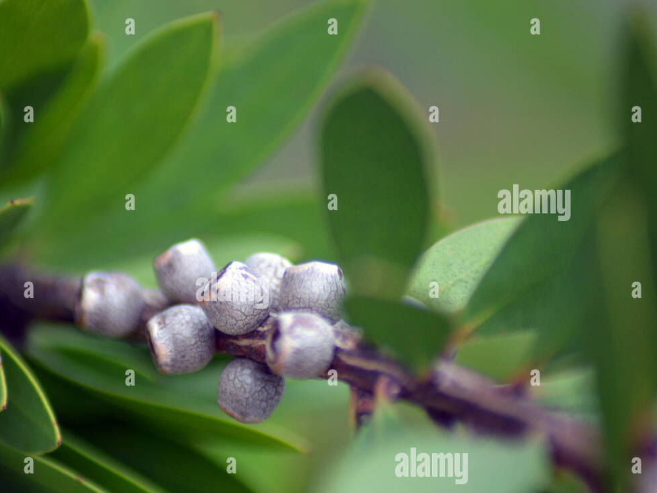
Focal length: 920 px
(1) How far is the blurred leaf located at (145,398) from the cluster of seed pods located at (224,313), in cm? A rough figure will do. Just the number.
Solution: 2
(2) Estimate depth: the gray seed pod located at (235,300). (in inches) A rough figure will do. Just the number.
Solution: 3
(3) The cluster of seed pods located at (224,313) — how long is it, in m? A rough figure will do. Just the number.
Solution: 0.02
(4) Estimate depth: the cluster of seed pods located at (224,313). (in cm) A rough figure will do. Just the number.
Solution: 8
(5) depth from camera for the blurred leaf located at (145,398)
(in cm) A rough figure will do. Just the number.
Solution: 9
